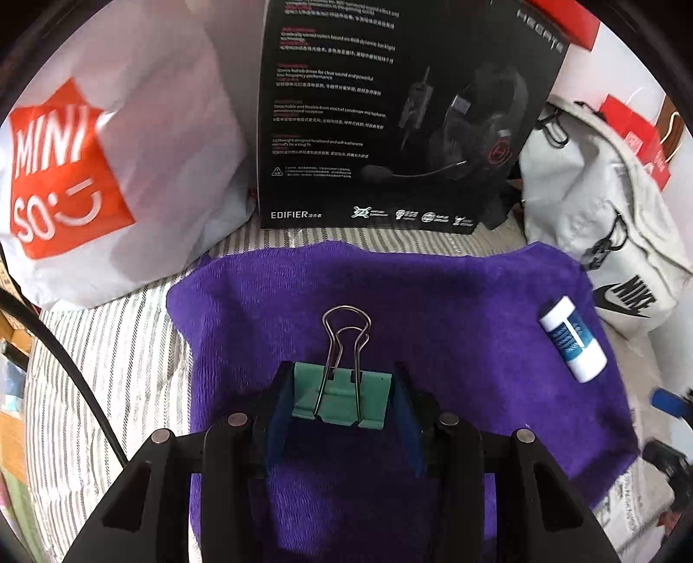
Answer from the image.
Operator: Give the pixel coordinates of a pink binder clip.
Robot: I can't spot any pink binder clip.
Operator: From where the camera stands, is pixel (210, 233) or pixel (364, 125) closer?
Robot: pixel (364, 125)
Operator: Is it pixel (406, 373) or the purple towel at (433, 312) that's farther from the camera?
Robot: the purple towel at (433, 312)
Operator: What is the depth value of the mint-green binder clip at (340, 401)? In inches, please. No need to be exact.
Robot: 4 inches
